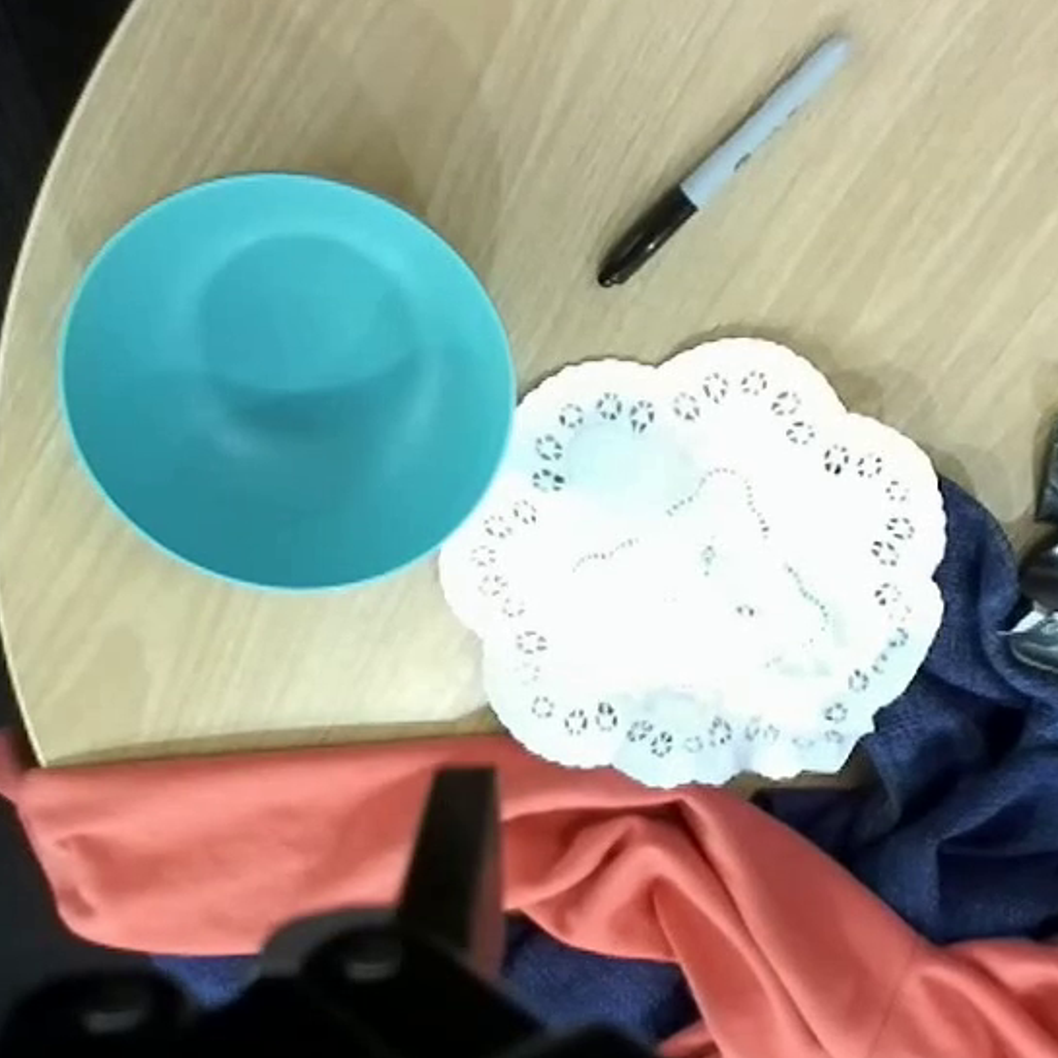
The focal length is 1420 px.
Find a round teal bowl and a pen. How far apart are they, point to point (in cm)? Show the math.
Round teal bowl: at (286, 373), depth: about 60.3 cm
Pen: at (804, 82), depth: about 55.7 cm
Offset across the image: about 23.7 cm
Depth offset = 60.3 - 55.7 = 4.6 cm
Distance = sqrt(offset across the image^2 + depth offset^2) = sqrt(23.7^2 + 4.6^2) = 24.1 cm
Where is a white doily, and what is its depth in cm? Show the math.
Pixel: (701, 542)
Opposite edges: (443, 585), (941, 541)
Span in the image = sqrt((941 - 443)^2 + (585 - 541)^2) = 500 px
Physical span: about 23.1 cm
Distance from the camera = focal length * physical span / span in the image = 1420 * 23.1 / 500 = 65.6 cm
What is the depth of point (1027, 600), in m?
0.676
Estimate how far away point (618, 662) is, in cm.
68.4
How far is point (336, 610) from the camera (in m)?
0.671
